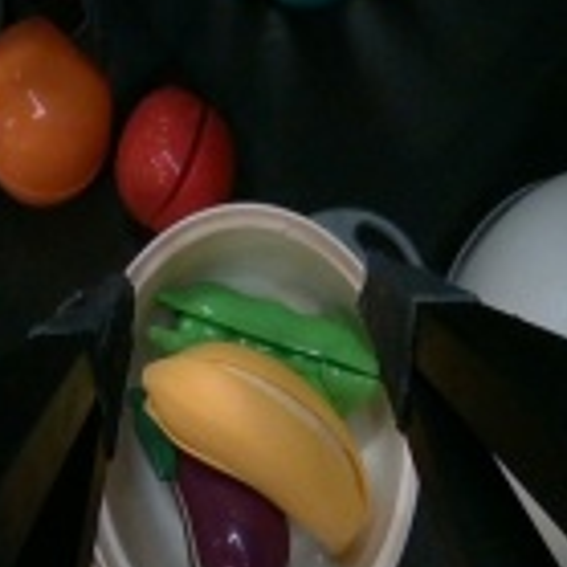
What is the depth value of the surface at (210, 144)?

Depth: 26.1cm.

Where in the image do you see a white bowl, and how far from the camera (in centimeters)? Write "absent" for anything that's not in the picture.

(385, 536), 22.3cm

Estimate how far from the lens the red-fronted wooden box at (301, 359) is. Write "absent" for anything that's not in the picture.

absent

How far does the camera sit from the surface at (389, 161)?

The depth is 27.5cm.

